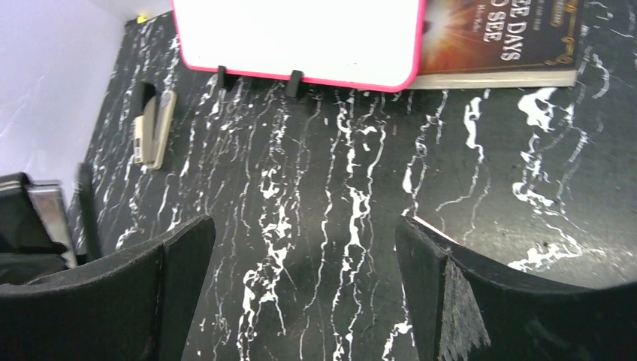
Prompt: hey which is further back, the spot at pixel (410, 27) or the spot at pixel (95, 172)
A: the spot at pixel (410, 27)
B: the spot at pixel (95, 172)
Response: B: the spot at pixel (95, 172)

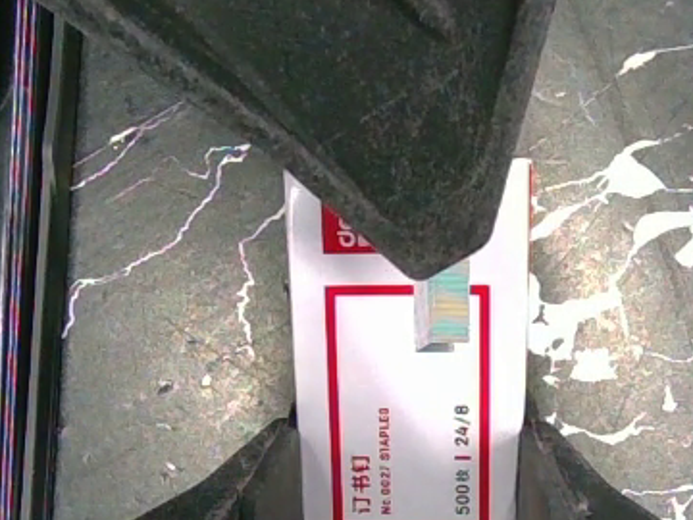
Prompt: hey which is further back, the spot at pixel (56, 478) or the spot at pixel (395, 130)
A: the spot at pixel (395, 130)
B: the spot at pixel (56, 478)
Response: B: the spot at pixel (56, 478)

